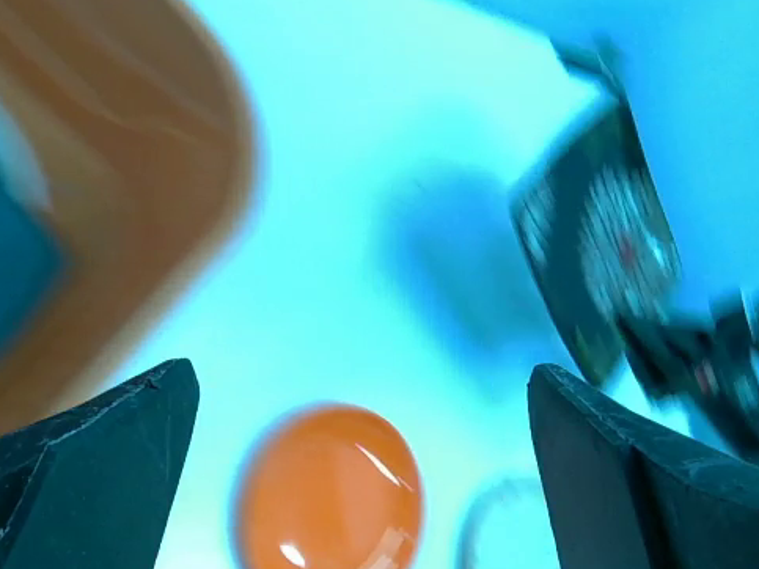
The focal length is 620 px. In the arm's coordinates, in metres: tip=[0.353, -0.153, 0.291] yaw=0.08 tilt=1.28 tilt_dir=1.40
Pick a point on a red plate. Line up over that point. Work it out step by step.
Red plate: pixel (327, 514)
Going straight down, the gripper lands at: (72, 446)
Error right in the image ≈ 0.176 m
Error up in the image ≈ -0.038 m
Image right, in the arm's axes = (cos(yaw), sin(yaw)) = (cos(0.08), sin(0.08)) = (0.997, 0.080)
Image up, in the arm's axes = (-sin(yaw), cos(yaw)) = (-0.080, 0.997)
Move = error right × image right + error up × image up = 0.176 × (0.997, 0.080) + (-0.038) × (-0.080, 0.997) = (0.179, -0.024) m
New position = tip + move = (0.353, -0.153) + (0.179, -0.024) = (0.532, -0.177) m
Distance to move = √(0.179² + (-0.024)²) = 0.181 m
Already lined up (within 0.02 m)? 0.181 ≥ 0.02, so no
